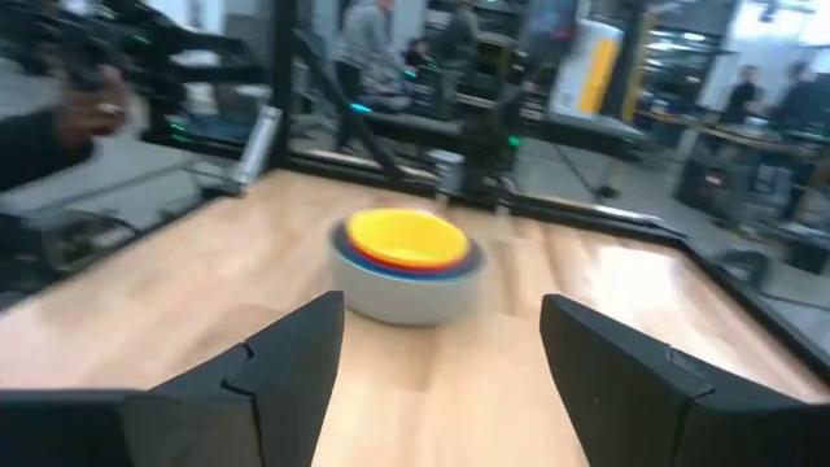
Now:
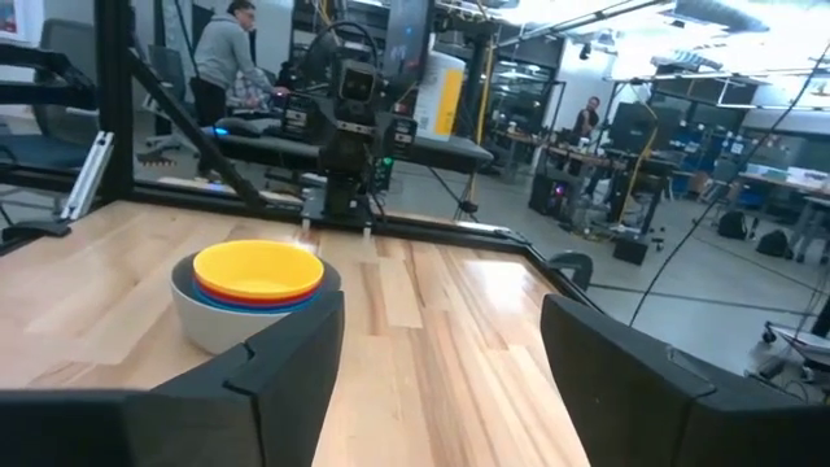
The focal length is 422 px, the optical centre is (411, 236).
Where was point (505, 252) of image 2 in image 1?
[654, 243]
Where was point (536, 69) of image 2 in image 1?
[696, 38]
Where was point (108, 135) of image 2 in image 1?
[272, 110]
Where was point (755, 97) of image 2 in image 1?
out of view
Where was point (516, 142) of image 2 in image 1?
[663, 123]
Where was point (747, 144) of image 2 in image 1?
out of view
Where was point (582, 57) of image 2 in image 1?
[764, 20]
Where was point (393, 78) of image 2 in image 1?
[534, 50]
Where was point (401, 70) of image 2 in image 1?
[545, 41]
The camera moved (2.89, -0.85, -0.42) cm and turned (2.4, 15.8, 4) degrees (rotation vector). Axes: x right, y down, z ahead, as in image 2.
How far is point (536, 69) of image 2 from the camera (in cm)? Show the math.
Same point in image 1: (696, 38)
Lens distortion: small
With the camera's turn undone = (696, 38) rotated by (-2.4, -15.8, -4) degrees = (536, 69)
Parallax in x = 536 − 536 = 0 px, too small to triangulate
Depth by eye ≈ 494.9 cm
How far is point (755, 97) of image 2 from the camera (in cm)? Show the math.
Same point in image 1: out of view, so can't triangulate
Depth by eye ≈ 474.4 cm
